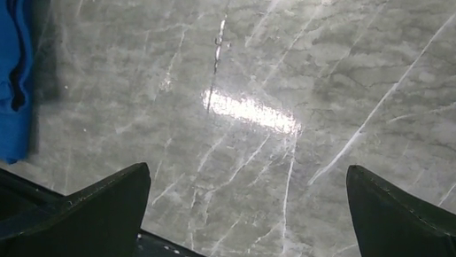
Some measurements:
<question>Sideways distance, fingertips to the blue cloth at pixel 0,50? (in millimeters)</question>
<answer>Left by 229 millimetres</answer>
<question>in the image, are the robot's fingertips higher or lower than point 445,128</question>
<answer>Lower</answer>
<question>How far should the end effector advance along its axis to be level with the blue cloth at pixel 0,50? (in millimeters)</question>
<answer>About 171 millimetres</answer>
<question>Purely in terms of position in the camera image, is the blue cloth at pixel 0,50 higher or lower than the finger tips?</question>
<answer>Higher</answer>
